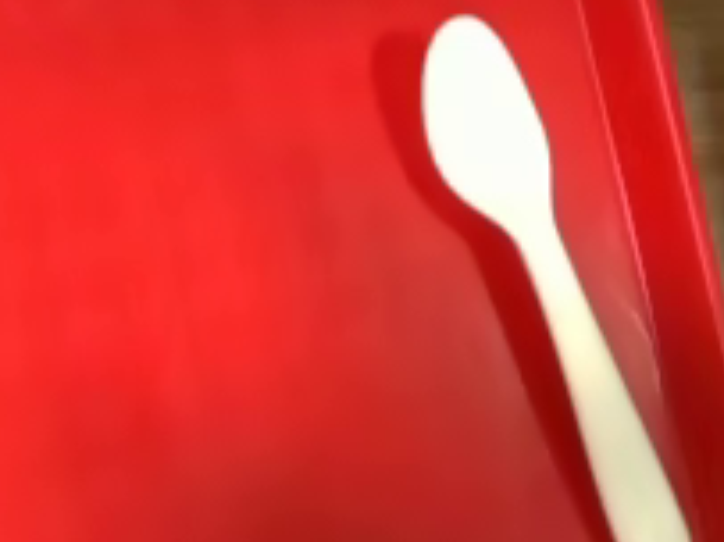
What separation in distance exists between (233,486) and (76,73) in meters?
0.102

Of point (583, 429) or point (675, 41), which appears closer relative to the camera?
point (583, 429)

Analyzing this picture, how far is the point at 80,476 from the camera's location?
25.6cm

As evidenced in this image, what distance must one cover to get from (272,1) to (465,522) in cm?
13.9

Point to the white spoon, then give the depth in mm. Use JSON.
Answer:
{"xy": [586, 358], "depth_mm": 301}

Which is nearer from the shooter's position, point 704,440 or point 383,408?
point 383,408

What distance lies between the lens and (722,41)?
34.9cm

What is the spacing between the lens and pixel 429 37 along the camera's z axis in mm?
305

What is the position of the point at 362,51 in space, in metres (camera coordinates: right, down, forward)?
(0.000, -0.055, 0.296)

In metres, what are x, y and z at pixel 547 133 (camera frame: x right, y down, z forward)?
(0.050, -0.036, 0.315)

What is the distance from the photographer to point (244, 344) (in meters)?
0.275

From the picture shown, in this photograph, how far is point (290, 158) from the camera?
28.5 centimetres

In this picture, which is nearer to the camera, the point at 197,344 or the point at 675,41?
the point at 197,344

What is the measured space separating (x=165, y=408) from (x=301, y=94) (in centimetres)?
8.4

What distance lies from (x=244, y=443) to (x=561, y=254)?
96mm

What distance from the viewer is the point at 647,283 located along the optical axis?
32.3 cm

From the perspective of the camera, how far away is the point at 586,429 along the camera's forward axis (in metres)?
0.300

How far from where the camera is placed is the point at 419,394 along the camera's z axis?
292 millimetres
